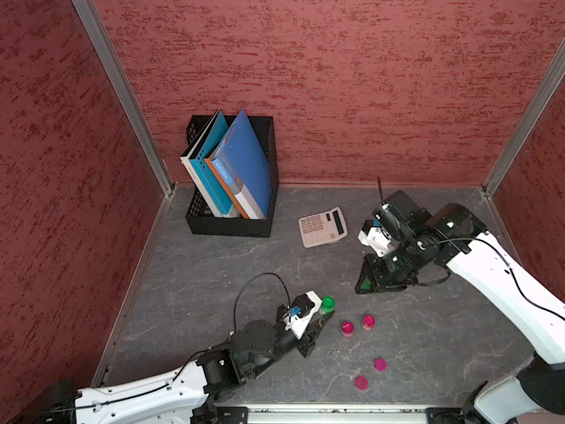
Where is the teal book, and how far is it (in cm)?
(217, 127), 96.3 cm
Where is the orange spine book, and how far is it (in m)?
(209, 161), 0.879 m
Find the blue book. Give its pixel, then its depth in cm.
(243, 162), 106.3 cm
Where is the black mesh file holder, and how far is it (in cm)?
(200, 214), 113.7 cm
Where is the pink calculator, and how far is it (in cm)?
(322, 228), 109.1 cm
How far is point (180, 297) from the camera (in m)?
0.96
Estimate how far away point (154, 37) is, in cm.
86.5
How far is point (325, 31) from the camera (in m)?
0.85
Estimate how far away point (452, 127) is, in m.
1.07
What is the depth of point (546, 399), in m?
0.46
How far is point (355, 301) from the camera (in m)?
0.95
